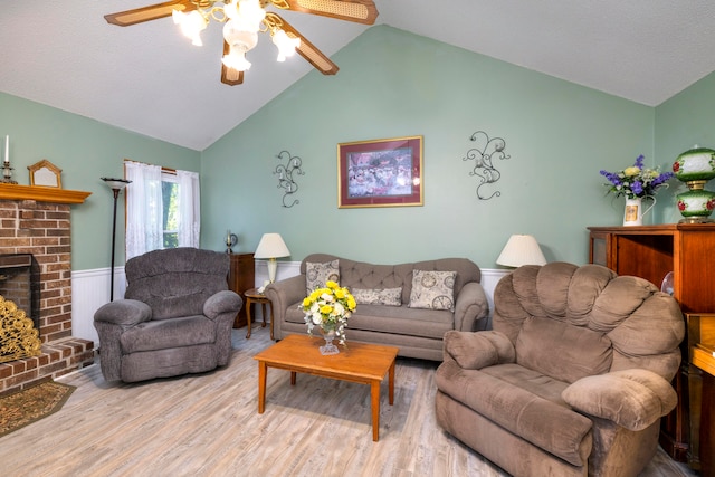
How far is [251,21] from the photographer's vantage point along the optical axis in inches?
56.3

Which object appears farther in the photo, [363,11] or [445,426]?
[445,426]

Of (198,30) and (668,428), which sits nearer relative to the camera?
(198,30)

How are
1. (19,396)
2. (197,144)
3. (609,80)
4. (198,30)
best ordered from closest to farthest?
1. (198,30)
2. (19,396)
3. (609,80)
4. (197,144)

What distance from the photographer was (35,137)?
2.83 m

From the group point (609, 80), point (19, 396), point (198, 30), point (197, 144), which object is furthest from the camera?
point (197, 144)

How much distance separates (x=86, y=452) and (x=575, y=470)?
2.48 m

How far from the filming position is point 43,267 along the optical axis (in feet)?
9.24

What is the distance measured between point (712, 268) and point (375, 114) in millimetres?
3145

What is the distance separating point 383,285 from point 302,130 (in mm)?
2249

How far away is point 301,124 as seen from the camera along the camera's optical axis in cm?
415

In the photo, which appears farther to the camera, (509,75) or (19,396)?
(509,75)

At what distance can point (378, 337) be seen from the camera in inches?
118

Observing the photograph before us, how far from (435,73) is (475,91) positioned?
0.49 metres

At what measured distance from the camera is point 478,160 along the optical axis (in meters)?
3.45

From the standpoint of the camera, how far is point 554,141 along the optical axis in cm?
322

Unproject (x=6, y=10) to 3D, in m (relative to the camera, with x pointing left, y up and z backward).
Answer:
(2.38, 1.54, -2.17)

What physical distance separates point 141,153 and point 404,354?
12.1 ft

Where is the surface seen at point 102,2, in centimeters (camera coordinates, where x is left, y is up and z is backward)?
(186, 172, -234)

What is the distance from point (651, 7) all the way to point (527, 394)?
2387 mm

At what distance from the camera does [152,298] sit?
119 inches

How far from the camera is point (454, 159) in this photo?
11.6 ft

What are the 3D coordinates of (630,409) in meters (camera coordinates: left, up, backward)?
(-1.07, -0.67, -1.26)
